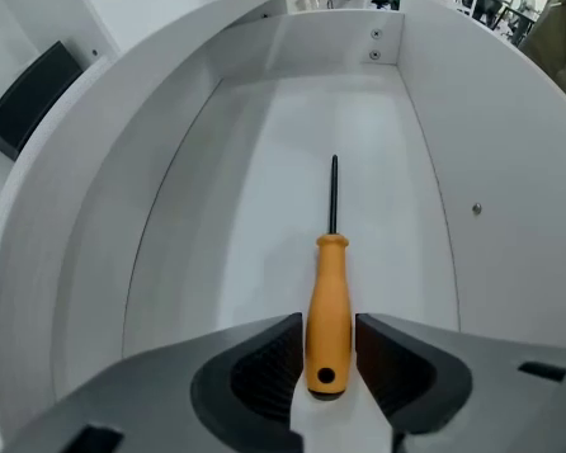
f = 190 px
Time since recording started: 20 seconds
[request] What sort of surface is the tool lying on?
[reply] It is lying on a smooth white surface with raised white walls around it.
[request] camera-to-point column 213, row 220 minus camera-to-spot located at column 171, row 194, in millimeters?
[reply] -26
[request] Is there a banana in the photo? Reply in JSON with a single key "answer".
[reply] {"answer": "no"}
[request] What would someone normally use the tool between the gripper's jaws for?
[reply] It is normally used for tightening or loosening screws.
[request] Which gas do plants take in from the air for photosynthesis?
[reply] Plants take in carbon dioxide for photosynthesis.
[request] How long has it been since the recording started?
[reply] It has been 20 seconds since the recording started.
